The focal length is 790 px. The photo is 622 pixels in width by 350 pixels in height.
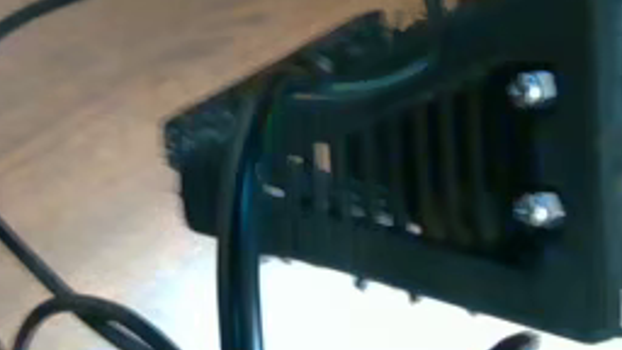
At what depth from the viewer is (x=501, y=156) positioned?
0.464 feet

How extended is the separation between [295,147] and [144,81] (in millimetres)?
340

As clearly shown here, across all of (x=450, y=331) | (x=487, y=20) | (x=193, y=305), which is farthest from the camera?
(x=450, y=331)

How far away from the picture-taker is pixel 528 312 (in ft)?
0.466

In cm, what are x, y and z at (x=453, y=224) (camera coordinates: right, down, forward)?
(2.5, 0.9, 14.4)

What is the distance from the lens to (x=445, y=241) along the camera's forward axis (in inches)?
5.71

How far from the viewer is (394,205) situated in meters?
0.145

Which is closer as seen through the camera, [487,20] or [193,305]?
[487,20]

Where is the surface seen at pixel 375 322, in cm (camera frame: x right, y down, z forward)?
(4.2, 9.9, 53.5)

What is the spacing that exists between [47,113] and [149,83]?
6.6 cm

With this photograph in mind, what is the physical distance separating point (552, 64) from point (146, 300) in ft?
1.129

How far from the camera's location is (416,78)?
14.0 centimetres

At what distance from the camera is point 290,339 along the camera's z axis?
1.613ft

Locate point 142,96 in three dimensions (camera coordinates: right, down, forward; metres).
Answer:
(-0.100, -0.047, 0.462)

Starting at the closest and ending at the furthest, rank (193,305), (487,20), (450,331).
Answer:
1. (487,20)
2. (193,305)
3. (450,331)

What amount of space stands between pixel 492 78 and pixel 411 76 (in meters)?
0.014

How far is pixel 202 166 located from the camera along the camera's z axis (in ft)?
0.459

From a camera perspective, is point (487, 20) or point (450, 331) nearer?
point (487, 20)

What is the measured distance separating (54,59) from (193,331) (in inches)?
6.82

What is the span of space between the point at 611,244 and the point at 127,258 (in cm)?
34.0

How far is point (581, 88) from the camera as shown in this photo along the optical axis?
0.133m

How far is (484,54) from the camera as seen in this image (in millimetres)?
137
